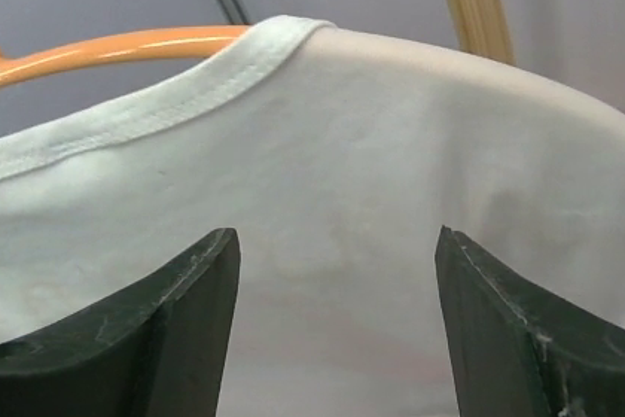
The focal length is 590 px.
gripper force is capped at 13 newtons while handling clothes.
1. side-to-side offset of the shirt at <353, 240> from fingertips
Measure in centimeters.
right 0.6
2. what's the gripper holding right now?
nothing that i can see
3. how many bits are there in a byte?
eight bits
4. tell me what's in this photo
a pale, whitish shirt hangs on an orange hanger, with two dark gripper fingers in front of it.
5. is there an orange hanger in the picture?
yes, part of an orange hanger shows at the upper left.
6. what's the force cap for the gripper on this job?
the gripper force is capped at 13 newtons.
